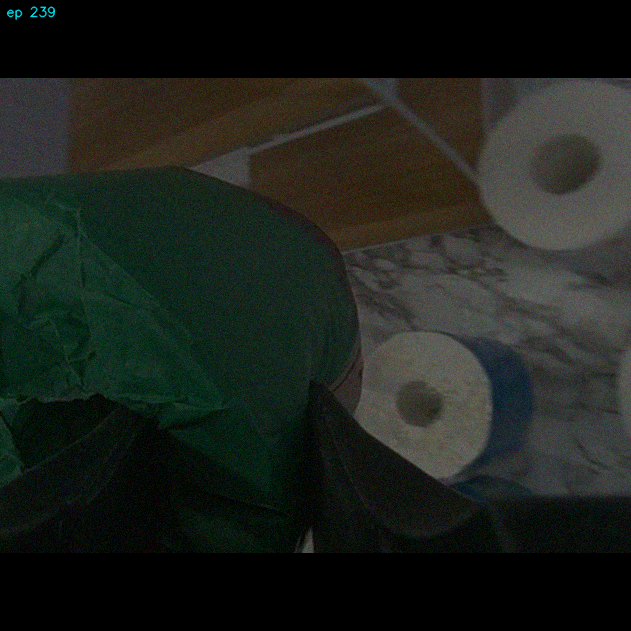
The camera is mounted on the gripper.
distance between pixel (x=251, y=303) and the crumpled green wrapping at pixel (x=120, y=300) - 28 mm.
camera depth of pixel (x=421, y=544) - 44 mm.
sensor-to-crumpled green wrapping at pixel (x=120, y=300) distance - 104 mm.
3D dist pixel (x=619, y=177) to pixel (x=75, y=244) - 354 mm.
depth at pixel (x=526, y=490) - 490 mm.
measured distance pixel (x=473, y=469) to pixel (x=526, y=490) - 76 mm.
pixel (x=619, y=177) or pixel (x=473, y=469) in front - Pixel (x=619, y=177).
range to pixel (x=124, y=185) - 121 mm.
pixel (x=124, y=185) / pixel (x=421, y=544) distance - 100 mm.
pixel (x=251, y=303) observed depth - 120 mm.
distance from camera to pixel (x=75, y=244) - 105 mm.
